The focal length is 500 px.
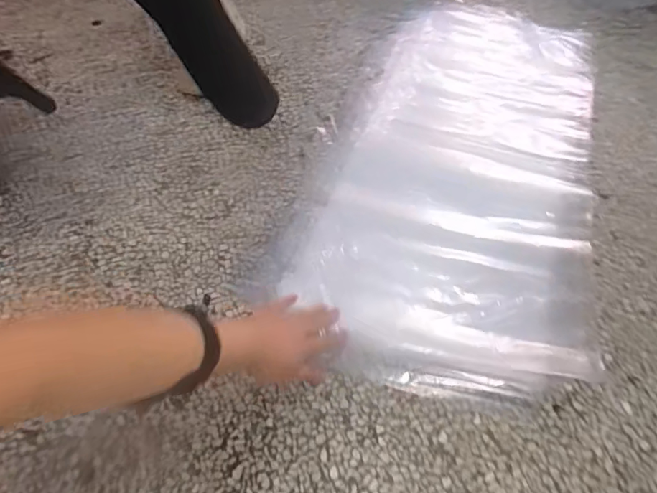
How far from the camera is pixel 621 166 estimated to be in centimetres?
79.6

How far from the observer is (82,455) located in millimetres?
566

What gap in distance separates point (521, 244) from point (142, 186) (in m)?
0.576

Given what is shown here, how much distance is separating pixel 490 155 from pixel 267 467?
22.58 inches

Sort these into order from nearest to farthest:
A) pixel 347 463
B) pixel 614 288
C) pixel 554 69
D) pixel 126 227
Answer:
1. pixel 347 463
2. pixel 614 288
3. pixel 126 227
4. pixel 554 69

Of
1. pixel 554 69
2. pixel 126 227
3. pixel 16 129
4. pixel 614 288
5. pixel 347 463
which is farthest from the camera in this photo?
pixel 554 69

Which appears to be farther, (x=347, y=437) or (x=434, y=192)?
(x=434, y=192)

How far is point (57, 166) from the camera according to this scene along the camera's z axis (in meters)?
0.812

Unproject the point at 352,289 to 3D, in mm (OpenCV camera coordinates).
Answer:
(34, 57, 669)

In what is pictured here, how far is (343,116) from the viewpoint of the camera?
2.865 ft

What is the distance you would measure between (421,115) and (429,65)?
15.7cm

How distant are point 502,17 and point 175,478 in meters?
1.051

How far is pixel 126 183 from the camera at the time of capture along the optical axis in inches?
31.15

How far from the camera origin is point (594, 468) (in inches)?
20.99

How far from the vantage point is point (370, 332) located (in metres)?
0.632

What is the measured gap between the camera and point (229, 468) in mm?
549

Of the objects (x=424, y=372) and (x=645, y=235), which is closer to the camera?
(x=424, y=372)

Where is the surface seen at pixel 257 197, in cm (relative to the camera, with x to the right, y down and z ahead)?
(-10.7, -7.5, 76.9)

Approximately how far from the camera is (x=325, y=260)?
0.696m

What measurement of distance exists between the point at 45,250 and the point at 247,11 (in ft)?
2.164

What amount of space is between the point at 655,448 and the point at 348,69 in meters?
0.778

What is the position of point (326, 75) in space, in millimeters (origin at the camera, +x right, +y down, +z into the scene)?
(-3, -326, 948)
